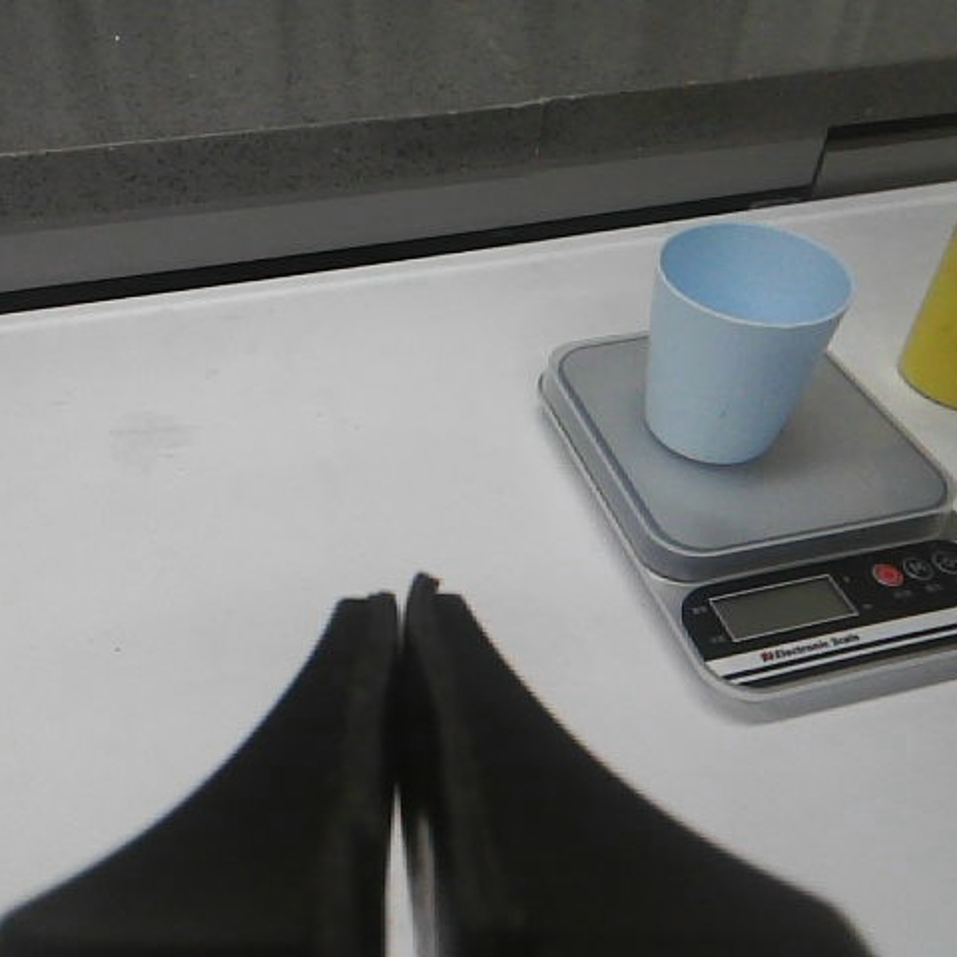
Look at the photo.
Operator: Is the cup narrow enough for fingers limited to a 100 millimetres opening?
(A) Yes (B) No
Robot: A
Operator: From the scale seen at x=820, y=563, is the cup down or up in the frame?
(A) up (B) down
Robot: A
